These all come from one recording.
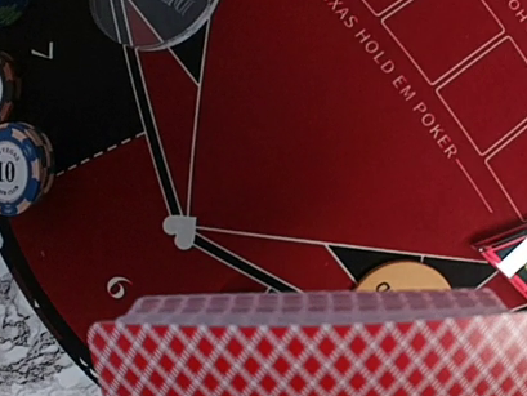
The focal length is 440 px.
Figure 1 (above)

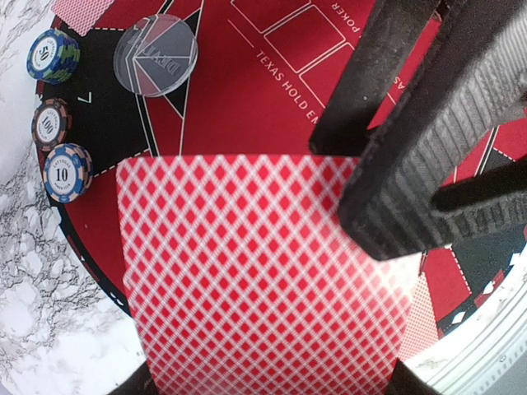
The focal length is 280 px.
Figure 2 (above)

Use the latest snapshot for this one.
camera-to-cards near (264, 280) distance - 2 in
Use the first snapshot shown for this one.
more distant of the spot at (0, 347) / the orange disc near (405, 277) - The spot at (0, 347)
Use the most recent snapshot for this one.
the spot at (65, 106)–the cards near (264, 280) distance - 8 in
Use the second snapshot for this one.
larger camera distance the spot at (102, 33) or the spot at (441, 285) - The spot at (441, 285)
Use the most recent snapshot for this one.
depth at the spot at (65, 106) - 6 in
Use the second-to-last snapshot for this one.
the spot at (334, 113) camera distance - 7 in
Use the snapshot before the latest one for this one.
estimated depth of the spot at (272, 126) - 7 in
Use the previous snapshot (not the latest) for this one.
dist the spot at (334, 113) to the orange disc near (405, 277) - 3 in
